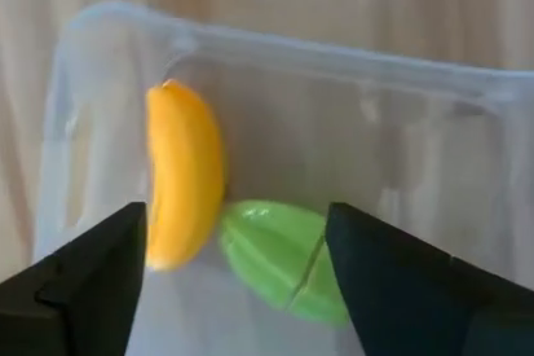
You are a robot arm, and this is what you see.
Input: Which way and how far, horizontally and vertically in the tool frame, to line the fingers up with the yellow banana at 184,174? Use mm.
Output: 21 millimeters left / 20 millimeters down
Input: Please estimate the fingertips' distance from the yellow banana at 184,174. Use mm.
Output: 87 millimeters
